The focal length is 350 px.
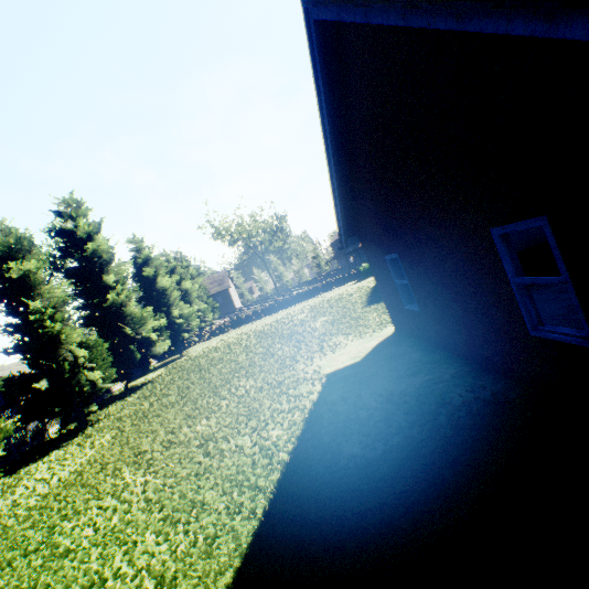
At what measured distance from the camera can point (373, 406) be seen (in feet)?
22.6

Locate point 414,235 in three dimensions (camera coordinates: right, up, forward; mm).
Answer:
(2526, 1254, 7570)

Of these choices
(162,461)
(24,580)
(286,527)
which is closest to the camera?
(286,527)

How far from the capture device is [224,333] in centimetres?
3710

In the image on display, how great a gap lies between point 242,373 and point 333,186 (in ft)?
26.8

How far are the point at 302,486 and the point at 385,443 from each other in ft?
4.55

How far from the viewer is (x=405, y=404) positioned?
6.48 metres

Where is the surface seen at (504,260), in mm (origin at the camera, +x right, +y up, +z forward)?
(2899, 468, 4992)

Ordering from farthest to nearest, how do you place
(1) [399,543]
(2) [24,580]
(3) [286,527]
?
(2) [24,580]
(3) [286,527]
(1) [399,543]

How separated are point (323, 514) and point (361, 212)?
820 cm

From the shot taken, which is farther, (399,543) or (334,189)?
(334,189)

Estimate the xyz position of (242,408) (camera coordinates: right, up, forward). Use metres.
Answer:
(-1.46, -3.16, 9.76)

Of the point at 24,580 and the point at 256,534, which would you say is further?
the point at 24,580

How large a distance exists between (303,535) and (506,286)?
4288 millimetres

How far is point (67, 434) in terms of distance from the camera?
16.6m

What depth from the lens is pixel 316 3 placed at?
611 centimetres

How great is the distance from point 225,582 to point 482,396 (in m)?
4.51

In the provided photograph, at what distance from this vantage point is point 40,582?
17.4 ft

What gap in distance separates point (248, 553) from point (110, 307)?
2278 centimetres

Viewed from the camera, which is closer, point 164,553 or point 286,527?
point 286,527

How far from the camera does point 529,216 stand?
4.23 metres

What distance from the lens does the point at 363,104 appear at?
739 cm

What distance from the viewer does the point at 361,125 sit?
794 cm
